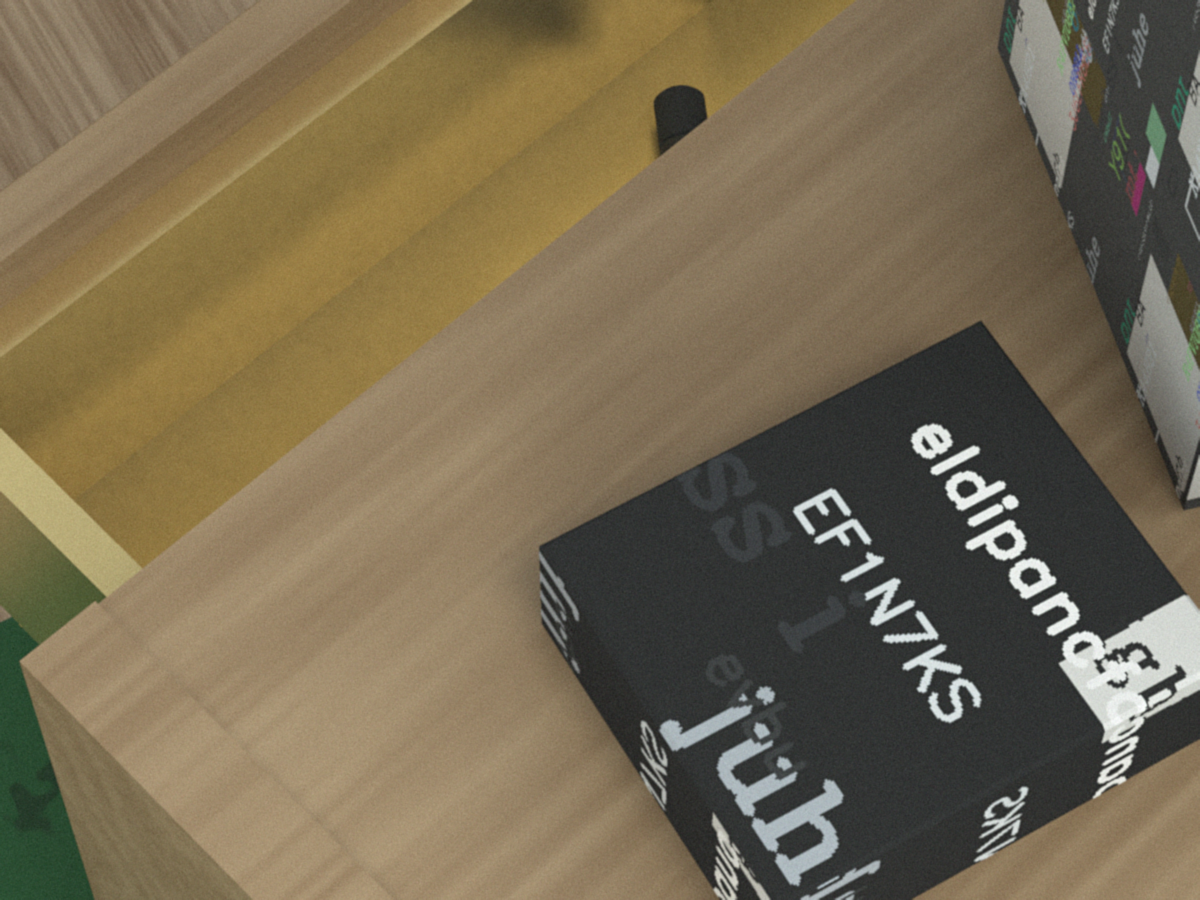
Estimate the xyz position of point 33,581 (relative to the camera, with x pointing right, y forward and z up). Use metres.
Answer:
(-0.103, 0.653, -0.024)

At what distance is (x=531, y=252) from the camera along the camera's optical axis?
0.72m

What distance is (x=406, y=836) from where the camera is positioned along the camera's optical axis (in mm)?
559

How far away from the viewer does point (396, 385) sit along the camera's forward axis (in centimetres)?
60.1

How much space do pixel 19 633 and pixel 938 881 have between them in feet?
1.04

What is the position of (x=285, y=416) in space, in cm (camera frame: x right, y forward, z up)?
(-6.2, 70.5, 0.7)

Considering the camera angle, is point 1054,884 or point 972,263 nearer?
point 1054,884

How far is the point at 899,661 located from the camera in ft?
1.78

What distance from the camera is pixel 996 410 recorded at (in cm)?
56.6

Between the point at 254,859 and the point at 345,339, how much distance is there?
0.18 m

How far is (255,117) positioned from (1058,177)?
0.502 ft

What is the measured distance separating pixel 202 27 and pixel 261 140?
1403 millimetres

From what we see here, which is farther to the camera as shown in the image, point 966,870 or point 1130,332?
point 1130,332

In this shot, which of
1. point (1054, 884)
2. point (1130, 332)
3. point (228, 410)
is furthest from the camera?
point (228, 410)

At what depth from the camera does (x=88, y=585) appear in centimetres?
62.1

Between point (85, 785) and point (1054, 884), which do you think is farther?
point (85, 785)

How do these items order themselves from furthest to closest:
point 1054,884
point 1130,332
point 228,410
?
point 228,410, point 1130,332, point 1054,884

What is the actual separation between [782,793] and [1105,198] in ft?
0.40

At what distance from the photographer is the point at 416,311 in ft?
2.35

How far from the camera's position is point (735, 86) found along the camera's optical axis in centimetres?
74.5

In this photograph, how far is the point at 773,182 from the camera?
2.038 feet

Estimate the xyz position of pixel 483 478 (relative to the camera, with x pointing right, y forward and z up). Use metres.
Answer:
(-0.019, 0.592, -0.005)

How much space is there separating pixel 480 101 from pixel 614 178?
38 mm
